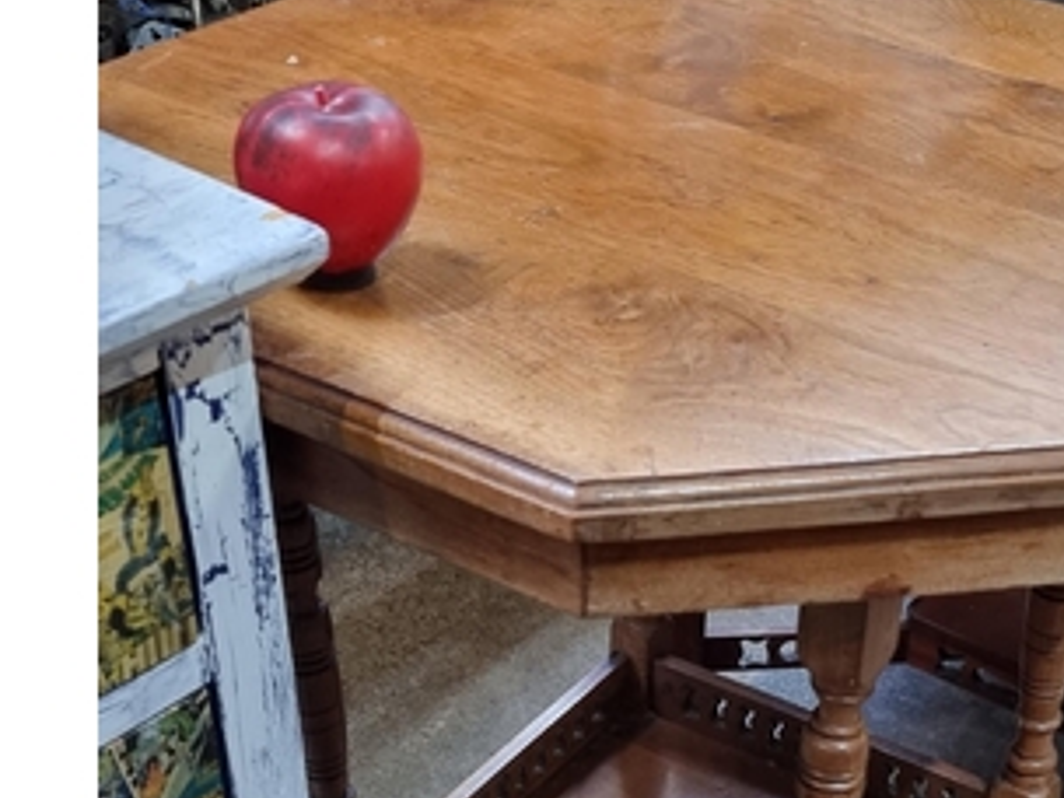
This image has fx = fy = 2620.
How long would a straight line from the red apple located at <334, 166> to the spot at <194, 491> be? Reply in plain English.
About 0.20 metres apart.
How far does the camera sit from the red apple? Reply in plain English.
The red apple sits about 1.30 metres away.
dist the spot at <512, 481> to the spot at <743, 750>? Reply in plain English.
The distance is about 0.72 metres.
Which object has the greater depth, the spot at <512, 481> or the spot at <743, 750>? Reply in plain English.
The spot at <743, 750> is the farther one.
Estimate depth: the spot at <498, 85>. Reply in plain English.
Somewhere near 1.59 metres.
What's the distance to the spot at <194, 491> from the camera position? Reply in plain English.
It's 1.20 metres away.
